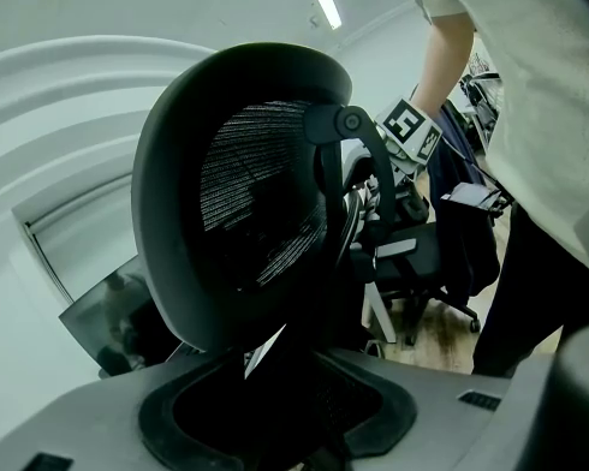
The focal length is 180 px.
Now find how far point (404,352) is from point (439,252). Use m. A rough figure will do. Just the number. 0.63
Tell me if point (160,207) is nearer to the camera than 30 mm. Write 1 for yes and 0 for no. 0
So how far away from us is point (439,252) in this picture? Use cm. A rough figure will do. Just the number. 65
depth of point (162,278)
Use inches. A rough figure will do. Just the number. 3
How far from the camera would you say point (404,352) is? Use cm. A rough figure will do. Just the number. 85
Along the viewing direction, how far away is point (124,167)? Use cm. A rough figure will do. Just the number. 78
